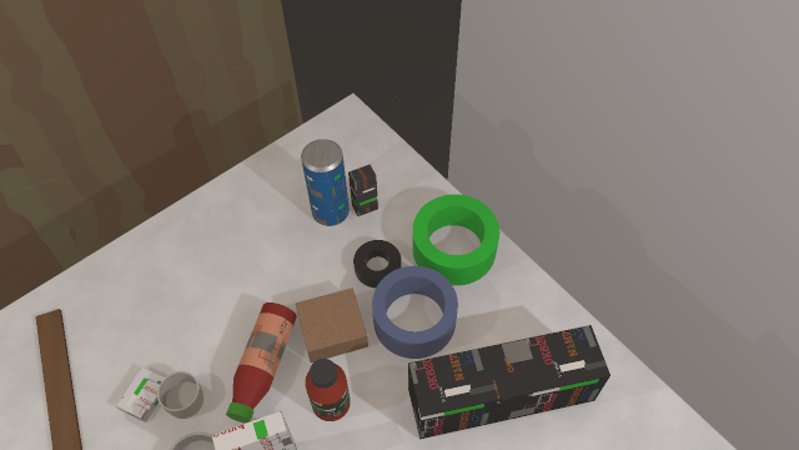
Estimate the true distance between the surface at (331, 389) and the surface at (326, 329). Approx. 0.107 m
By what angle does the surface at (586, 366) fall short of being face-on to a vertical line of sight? Approx. 0°
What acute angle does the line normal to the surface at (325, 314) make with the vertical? Approx. 0°
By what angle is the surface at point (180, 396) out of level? Approx. 0°
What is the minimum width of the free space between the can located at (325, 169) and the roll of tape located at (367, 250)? Approx. 0.055 m
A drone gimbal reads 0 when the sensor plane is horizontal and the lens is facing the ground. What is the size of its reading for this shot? Approx. 32°
